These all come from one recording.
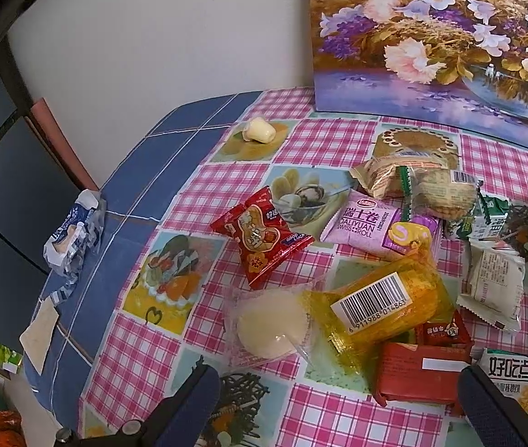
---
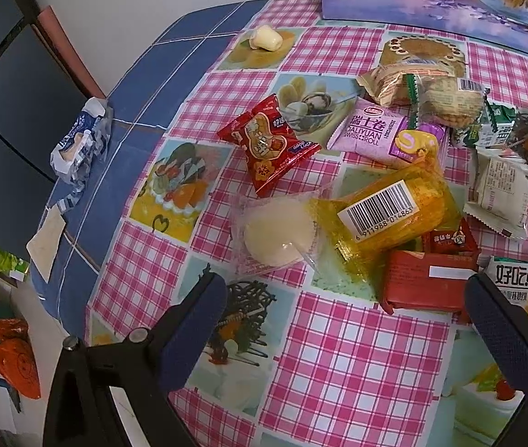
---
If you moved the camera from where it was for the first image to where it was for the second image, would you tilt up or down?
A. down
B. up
A
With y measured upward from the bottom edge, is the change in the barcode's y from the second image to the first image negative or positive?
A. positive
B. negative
B
